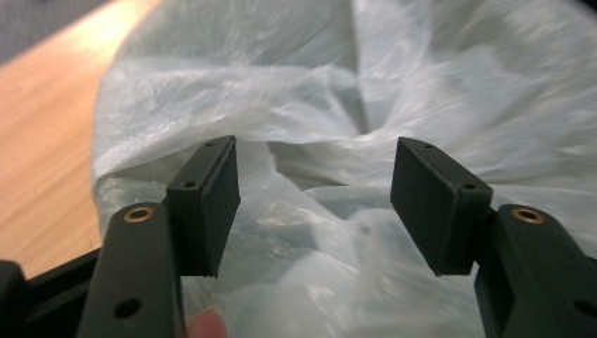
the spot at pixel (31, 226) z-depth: 0.279 m
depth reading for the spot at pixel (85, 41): 0.366 m
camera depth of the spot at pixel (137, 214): 0.076 m
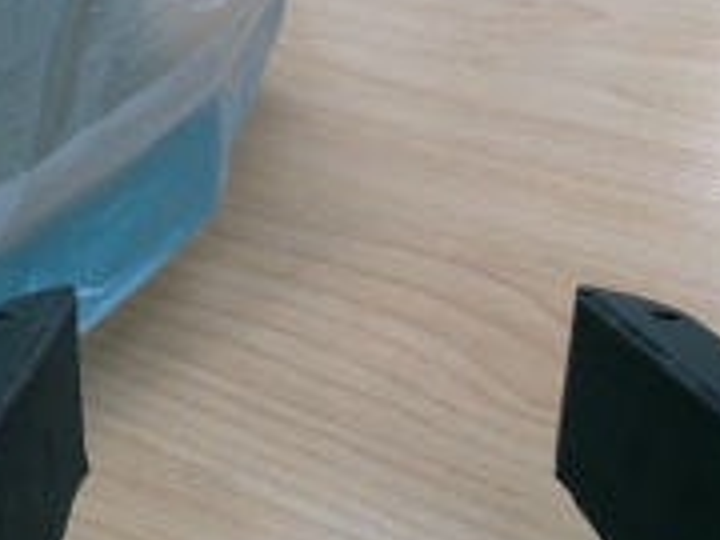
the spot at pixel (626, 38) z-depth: 0.319 m
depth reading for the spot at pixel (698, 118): 0.279 m
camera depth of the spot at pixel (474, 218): 0.249 m
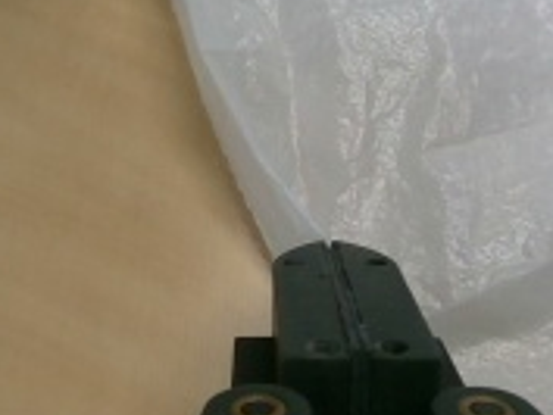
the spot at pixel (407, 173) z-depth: 0.110 m
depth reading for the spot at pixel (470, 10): 0.134 m
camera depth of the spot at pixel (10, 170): 0.136 m
